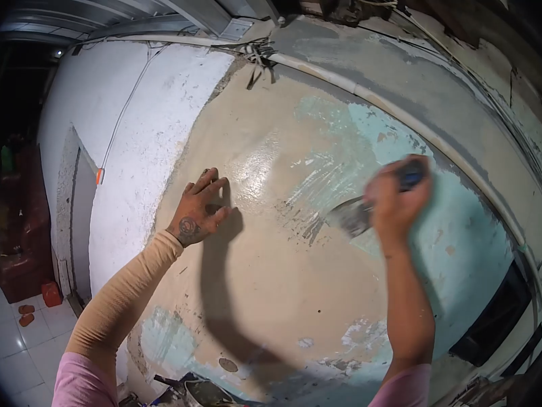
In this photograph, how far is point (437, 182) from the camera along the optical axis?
1.001 feet

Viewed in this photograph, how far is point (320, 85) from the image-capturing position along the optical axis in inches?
13.95

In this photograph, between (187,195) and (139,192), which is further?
(139,192)

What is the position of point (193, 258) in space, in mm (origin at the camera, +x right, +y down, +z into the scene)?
(-184, 131, 464)

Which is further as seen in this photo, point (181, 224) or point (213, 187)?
point (213, 187)

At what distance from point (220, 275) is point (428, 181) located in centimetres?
43.5

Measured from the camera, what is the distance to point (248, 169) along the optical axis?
0.406 m

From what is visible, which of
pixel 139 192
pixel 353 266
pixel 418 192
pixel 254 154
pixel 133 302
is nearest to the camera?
pixel 418 192

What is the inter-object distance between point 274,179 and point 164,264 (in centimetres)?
24.8

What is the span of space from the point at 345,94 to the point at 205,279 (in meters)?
0.504

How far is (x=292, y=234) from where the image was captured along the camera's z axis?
1.275 ft

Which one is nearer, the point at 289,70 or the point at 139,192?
the point at 289,70

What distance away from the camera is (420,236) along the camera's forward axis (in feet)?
1.049

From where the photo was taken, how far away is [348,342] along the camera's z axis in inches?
14.55

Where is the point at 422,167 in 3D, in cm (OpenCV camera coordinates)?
(17.8, -4.3, 19.6)

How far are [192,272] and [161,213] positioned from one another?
6.68 inches

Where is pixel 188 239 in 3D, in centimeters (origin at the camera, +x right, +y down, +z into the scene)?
(-14.0, 6.2, 33.2)

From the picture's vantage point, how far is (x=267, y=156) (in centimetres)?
39.3

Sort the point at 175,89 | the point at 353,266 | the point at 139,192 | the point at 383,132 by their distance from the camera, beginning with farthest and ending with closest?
1. the point at 139,192
2. the point at 175,89
3. the point at 353,266
4. the point at 383,132

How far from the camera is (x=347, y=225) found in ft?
1.134

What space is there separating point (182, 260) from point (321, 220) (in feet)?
1.134

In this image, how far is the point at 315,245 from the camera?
37.8cm

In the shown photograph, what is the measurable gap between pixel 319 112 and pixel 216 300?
472mm
